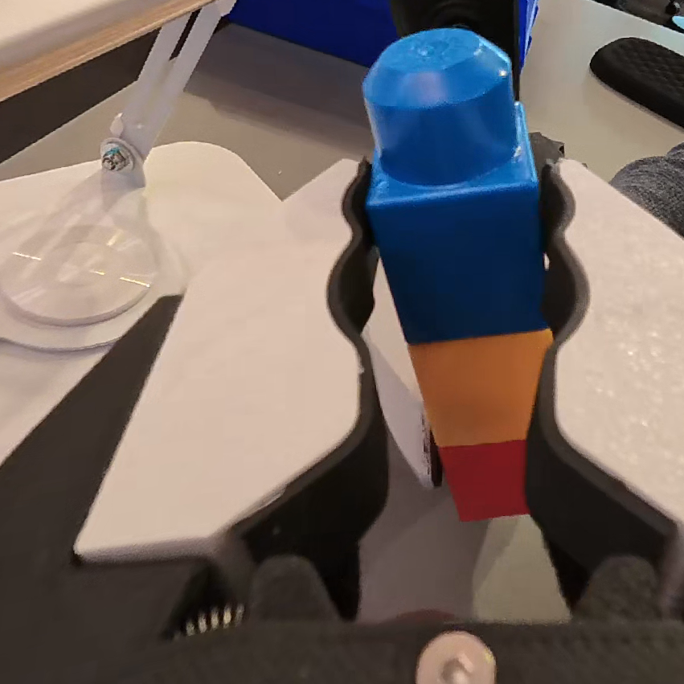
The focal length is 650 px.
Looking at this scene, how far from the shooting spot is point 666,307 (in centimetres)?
8.3

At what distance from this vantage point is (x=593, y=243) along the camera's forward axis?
9.6 cm

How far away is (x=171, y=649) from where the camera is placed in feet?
0.194

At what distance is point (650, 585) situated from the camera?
58 millimetres

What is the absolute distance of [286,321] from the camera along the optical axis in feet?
0.299

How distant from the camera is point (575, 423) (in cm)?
7.2

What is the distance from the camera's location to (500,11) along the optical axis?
204mm

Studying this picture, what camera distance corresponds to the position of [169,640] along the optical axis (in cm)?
6.4
